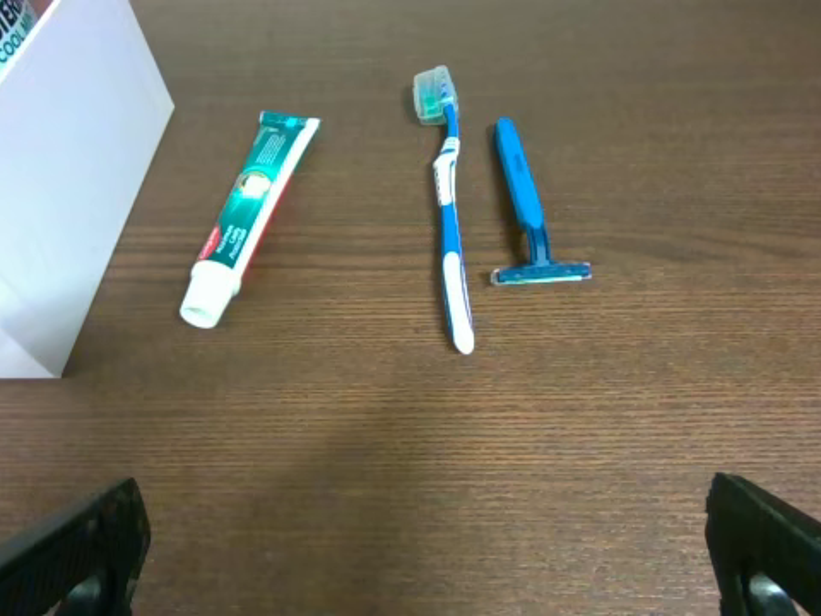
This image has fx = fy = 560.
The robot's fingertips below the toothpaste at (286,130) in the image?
yes
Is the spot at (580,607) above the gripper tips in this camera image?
no
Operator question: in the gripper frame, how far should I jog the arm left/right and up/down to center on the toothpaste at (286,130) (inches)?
2.8 in left, 1.2 in up
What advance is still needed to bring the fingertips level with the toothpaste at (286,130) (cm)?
25.0 cm
